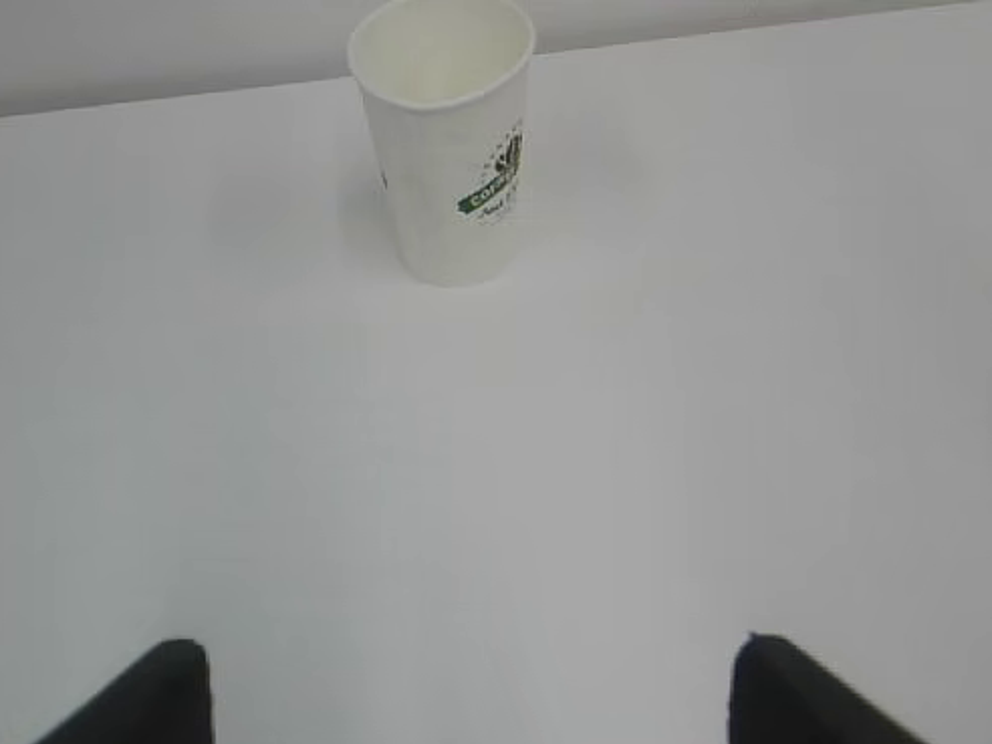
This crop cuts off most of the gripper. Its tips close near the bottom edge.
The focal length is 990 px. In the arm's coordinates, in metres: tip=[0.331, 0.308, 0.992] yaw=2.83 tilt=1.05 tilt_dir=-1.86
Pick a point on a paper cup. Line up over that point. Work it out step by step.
Paper cup: pixel (446, 138)
Spot straight below the gripper: below the picture
Offset right in the picture ~ -0.013 m
Offset up in the picture ~ 0.315 m
Picture right, in the arm's axes = (cos(yaw), sin(yaw)) = (cos(2.83), sin(2.83)) = (-0.952, 0.307)
Picture up, in the arm's axes = (-sin(yaw), cos(yaw)) = (-0.307, -0.952)
Move = offset right * picture right + offset up * picture up = -0.013 * (-0.952, 0.307) + 0.315 * (-0.307, -0.952) = (-0.084, -0.304) m
Goal = tip + move = (0.331, 0.308) + (-0.084, -0.304) = (0.247, 0.004) m
Distance to move = sqrt((-0.084)**2 + (-0.304)**2) = 0.315 m
Lined up to begin with (within 0.02 m)? 0.315 >= 0.02, so no
